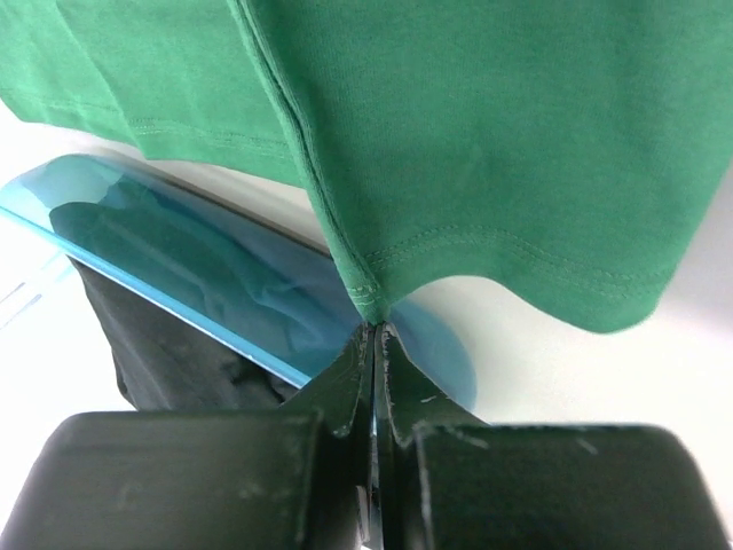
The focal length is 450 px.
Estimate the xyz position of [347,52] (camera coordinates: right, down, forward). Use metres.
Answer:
(-0.007, -0.066, 0.131)

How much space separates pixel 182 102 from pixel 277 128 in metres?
0.053

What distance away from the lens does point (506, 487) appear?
0.101 feet

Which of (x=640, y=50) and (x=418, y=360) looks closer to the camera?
(x=640, y=50)

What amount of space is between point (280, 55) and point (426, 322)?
0.149 meters

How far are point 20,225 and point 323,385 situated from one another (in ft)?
0.700

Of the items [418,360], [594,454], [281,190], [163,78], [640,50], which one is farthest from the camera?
[418,360]

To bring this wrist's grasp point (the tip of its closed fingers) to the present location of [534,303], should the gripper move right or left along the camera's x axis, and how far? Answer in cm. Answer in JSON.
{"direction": "right", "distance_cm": 6.2}

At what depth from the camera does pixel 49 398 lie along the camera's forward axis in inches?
16.81

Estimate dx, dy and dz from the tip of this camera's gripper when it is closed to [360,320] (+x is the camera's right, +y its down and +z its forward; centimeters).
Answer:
(-0.7, 0.3, 7.5)

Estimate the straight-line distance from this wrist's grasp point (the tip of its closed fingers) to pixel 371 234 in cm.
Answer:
3.7

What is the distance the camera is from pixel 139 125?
225mm

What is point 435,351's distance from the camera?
243mm

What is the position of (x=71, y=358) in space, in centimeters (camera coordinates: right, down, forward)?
(-30.6, 8.4, 45.0)

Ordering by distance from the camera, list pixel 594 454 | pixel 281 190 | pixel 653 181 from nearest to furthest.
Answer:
pixel 594 454 < pixel 653 181 < pixel 281 190

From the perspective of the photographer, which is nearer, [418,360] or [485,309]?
[485,309]

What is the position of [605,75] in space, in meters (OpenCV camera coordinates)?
(0.057, -0.050, 0.109)

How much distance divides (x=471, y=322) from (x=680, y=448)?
19.2 centimetres

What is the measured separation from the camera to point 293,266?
0.230 meters

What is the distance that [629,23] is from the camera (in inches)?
3.86

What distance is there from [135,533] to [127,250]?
0.701 ft

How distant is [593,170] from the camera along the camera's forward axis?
0.129m

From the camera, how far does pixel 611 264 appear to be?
0.145 m

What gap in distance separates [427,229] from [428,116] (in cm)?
4.2

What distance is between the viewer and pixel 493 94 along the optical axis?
127mm

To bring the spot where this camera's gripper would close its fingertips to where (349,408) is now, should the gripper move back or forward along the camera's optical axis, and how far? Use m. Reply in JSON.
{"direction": "back", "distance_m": 0.070}

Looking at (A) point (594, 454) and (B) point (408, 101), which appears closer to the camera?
(A) point (594, 454)
